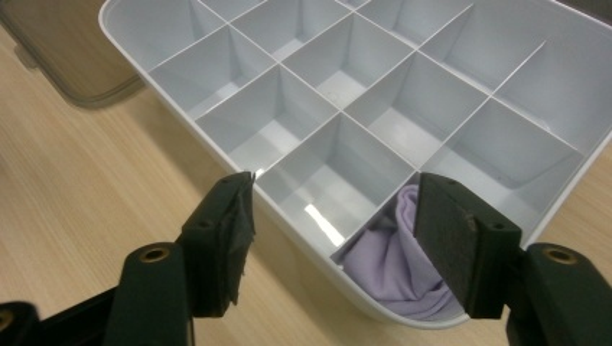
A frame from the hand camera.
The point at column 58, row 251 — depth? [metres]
0.227 m.
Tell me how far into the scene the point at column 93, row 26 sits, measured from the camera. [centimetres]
33.1 cm.
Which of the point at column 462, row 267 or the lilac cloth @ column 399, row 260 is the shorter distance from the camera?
The point at column 462, row 267.
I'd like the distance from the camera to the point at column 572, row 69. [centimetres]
22.2 cm.
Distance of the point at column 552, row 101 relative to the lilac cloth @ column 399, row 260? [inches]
7.4 in.
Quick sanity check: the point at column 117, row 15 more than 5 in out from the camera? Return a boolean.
True
